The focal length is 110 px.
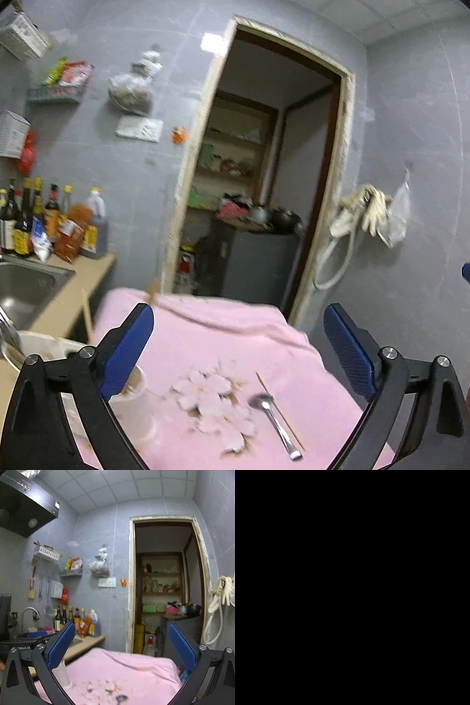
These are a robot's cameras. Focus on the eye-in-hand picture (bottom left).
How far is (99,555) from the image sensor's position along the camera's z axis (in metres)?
0.993

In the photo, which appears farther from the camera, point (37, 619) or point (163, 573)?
point (163, 573)

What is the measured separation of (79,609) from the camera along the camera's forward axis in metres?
1.091

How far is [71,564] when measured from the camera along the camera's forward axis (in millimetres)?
1124

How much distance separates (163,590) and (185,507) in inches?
62.28

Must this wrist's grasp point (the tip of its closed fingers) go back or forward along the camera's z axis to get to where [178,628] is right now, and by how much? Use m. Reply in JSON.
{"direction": "back", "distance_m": 0.033}

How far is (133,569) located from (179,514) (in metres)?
0.838

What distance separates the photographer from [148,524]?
1.087m

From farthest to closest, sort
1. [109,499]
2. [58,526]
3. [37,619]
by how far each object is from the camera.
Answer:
[109,499] > [58,526] > [37,619]

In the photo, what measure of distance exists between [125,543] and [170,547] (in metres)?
1.434

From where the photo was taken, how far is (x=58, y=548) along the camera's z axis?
3.520 ft

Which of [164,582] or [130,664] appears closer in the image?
[130,664]

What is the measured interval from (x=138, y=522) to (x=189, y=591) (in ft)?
4.824

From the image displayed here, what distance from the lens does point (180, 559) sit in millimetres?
1928

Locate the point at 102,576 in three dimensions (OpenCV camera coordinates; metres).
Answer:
(-0.145, -0.106, 1.021)

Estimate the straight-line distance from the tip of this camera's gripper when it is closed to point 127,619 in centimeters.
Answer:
83.9

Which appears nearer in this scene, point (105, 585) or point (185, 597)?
point (105, 585)

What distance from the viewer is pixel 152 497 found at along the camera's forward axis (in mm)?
994

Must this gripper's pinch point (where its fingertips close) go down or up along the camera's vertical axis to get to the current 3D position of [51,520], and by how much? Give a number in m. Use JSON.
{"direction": "up", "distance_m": 0.482}

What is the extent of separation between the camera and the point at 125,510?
1090mm

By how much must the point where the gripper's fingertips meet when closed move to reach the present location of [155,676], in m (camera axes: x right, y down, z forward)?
(0.158, 0.345, 0.221)

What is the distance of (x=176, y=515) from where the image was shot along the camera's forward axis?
88.9cm

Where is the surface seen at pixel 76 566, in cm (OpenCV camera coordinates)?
(-41.3, -21.9, 107.4)

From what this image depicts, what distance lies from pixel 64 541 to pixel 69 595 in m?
0.663

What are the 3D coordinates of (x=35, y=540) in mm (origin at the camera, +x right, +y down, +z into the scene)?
(-772, -448, 759)

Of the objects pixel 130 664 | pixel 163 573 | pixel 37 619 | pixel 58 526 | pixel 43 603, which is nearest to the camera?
pixel 130 664

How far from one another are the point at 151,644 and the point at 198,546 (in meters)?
1.595
